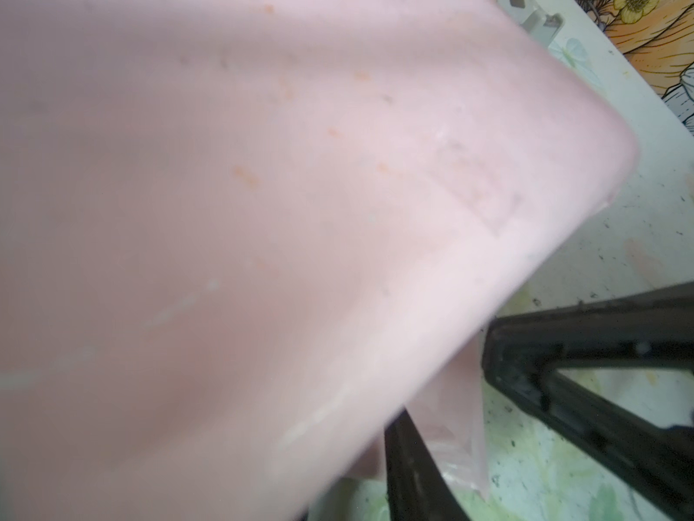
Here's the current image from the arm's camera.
the point at column 563, row 326 camera distance	7.4 centimetres
the point at column 221, row 119 depth estimate	4.0 centimetres
camera depth of the point at column 505, row 472	11.8 centimetres
viewer distance to the point at column 503, row 330	8.2 centimetres
real distance the point at column 221, row 119 to the point at column 505, row 472	14.8 centimetres
camera depth of the point at column 482, row 49	6.9 centimetres
viewer distance to the point at column 571, row 208	5.7 centimetres
est. distance the point at column 482, row 49 to the point at column 571, row 208	4.2 centimetres
